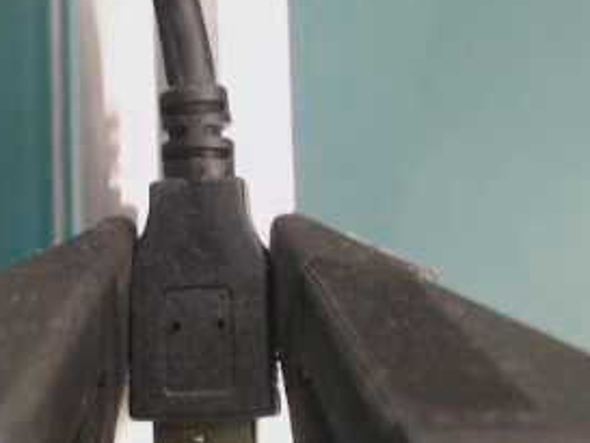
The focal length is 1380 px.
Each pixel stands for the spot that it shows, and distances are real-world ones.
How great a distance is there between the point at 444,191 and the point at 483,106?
0.015 meters

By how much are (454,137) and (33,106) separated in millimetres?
66

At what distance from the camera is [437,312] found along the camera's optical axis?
11.0 cm

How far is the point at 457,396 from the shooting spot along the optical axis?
0.286 ft

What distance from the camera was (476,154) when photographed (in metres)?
0.218

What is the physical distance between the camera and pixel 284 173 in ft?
0.665

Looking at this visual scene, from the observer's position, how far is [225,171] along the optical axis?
0.157 metres

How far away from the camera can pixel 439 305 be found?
4.38 inches

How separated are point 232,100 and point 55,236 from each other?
33 mm

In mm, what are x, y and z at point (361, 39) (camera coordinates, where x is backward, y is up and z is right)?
(-213, 28, 10)

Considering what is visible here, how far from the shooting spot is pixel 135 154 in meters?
0.195

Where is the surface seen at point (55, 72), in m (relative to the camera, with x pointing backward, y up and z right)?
(-0.197, 0.022, -0.035)

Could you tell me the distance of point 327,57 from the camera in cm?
21.1

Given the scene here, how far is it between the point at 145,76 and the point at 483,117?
0.184 ft

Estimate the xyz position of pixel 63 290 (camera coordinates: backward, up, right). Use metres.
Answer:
(-0.117, -0.006, -0.020)

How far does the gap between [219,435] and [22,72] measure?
7.1cm

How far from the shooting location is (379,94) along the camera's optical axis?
0.214m
